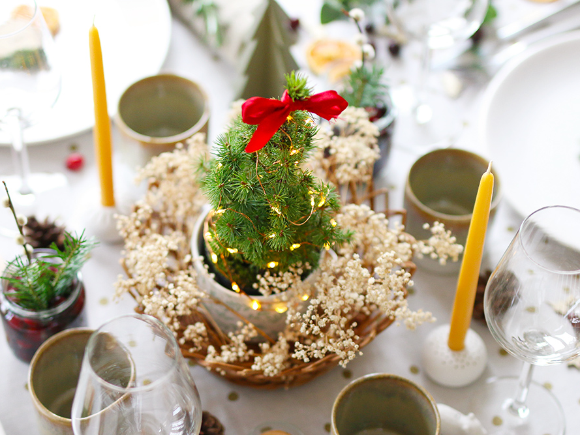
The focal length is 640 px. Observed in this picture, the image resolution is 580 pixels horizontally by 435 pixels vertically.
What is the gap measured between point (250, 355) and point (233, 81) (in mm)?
484

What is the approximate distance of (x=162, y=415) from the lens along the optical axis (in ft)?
1.82

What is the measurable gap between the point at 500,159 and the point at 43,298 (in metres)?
0.65

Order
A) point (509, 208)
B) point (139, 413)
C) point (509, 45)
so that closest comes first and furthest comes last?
point (139, 413) < point (509, 208) < point (509, 45)

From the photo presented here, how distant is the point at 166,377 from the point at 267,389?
26cm

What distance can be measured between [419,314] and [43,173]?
0.60 m

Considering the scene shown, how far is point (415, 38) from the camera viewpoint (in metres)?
0.97

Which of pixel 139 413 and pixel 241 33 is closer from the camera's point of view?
pixel 139 413

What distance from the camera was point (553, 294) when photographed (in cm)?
61

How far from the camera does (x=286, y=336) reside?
69 centimetres

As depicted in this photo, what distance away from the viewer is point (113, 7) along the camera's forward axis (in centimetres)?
112

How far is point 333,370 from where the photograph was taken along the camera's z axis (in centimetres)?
78

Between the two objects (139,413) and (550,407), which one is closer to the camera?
(139,413)

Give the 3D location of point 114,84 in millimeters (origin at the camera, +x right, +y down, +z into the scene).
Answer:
(-282, -214, 1027)

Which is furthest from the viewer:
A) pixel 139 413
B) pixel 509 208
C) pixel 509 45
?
pixel 509 45

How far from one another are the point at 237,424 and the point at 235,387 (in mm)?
46

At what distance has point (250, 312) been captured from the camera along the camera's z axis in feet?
2.26

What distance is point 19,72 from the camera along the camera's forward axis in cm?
76

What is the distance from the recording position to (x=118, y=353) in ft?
1.96

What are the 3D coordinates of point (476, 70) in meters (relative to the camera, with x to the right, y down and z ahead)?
(0.32, -0.25, 1.09)

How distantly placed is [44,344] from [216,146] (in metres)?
0.27

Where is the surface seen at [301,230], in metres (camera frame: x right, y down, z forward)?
(0.01, 0.01, 0.65)

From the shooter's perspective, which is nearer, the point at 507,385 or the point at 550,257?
the point at 550,257
